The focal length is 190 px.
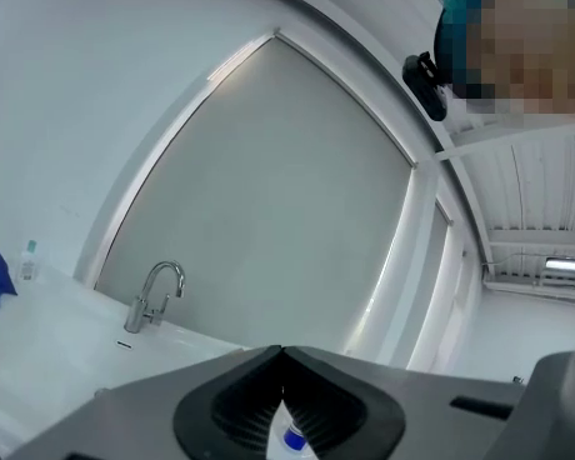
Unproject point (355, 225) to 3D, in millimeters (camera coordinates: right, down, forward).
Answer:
(444, -34, 1202)

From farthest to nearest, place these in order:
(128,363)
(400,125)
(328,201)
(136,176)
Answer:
1. (400,125)
2. (328,201)
3. (136,176)
4. (128,363)

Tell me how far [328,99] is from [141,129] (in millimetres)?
1149

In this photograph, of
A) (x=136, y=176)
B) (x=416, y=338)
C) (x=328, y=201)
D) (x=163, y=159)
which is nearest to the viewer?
(x=136, y=176)

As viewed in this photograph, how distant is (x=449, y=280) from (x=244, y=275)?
2298mm

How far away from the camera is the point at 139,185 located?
0.655 m

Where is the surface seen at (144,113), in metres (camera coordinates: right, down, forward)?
(-0.504, -0.439, 0.532)

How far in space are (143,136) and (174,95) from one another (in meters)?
0.208

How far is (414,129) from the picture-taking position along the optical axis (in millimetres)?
1383

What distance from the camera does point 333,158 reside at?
1.143 meters

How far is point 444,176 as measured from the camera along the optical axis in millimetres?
1618

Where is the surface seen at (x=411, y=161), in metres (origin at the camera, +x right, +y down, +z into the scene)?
(1.181, -0.675, 1.607)

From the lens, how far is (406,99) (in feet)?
4.316

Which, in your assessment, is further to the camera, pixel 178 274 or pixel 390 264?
pixel 390 264

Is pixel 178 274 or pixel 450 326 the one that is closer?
pixel 178 274

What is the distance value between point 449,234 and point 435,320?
109.7cm

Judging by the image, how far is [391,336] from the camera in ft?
3.654

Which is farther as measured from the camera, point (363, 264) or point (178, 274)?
point (363, 264)

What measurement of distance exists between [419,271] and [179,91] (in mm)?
1815

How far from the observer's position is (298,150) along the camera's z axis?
3.365 ft

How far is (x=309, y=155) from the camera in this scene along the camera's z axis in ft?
3.475

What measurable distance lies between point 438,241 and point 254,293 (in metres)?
2.143

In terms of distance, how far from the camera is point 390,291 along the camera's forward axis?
123.7 centimetres
